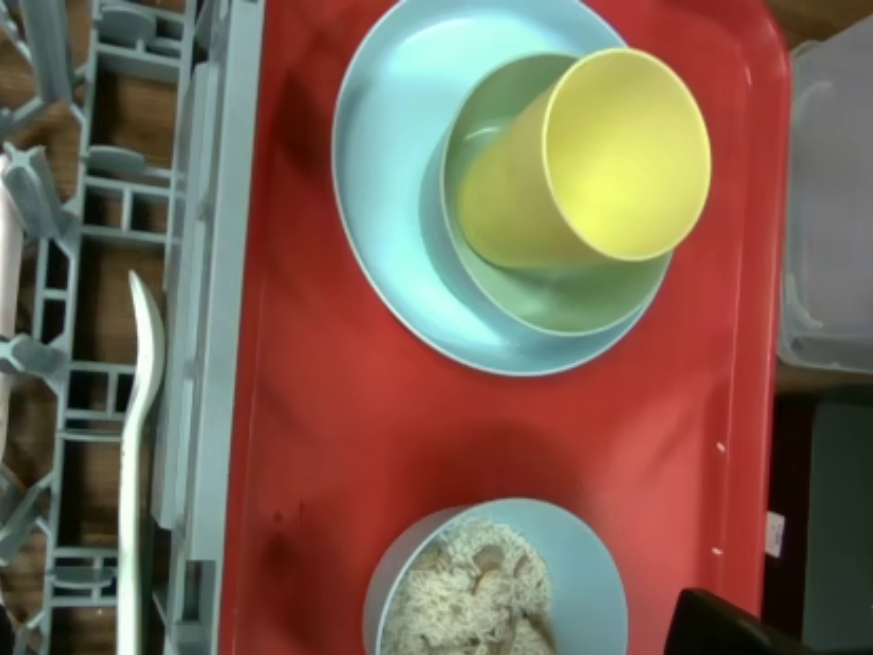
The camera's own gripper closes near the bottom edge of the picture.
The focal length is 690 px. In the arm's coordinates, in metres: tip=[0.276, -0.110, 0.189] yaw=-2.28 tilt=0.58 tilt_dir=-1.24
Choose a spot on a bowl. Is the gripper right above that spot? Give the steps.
Bowl: pixel (550, 307)
Where the gripper would land: (220, 513)
Error right in the image: about 0.155 m
Error up in the image: about 0.076 m
Image right, in the arm's axes = (cos(yaw), sin(yaw)) = (cos(-2.28), sin(-2.28)) = (-0.651, -0.759)
Image up, in the arm's axes = (-sin(yaw), cos(yaw)) = (0.759, -0.651)
Move = error right * image right + error up * image up = 0.155 * (-0.651, -0.759) + 0.076 * (0.759, -0.651) = (-0.043, -0.167) m
Target = tip + move = (0.276, -0.110) + (-0.043, -0.167) = (0.233, -0.277) m
Distance to move = sqrt((-0.043)^2 + (-0.167)^2) = 0.172 m
Lined up (within 0.02 m)? 0.172 >= 0.02, so no
